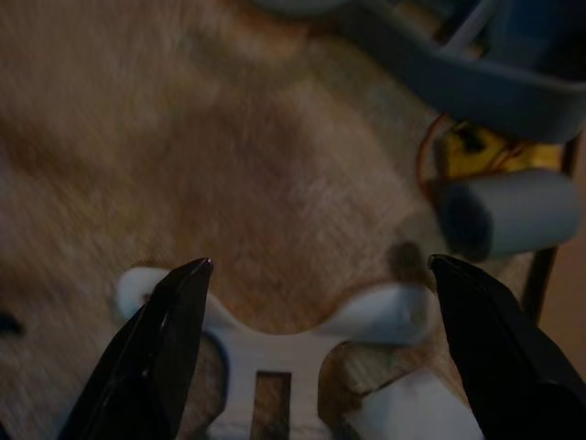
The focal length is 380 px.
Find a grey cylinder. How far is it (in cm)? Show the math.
Pixel: (522, 211)
Opposite edges: (502, 174), (516, 252)
Apparent span = sqrt((516 - 502)**2 + (252 - 174)**2) = 79 px
Physical span ~ 2.5 cm
Depth = focal length * physical span / apparent span = 380 * 2.5 / 79 = 12.0 cm
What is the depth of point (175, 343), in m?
0.08
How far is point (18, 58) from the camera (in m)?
0.14
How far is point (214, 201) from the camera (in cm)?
13.3
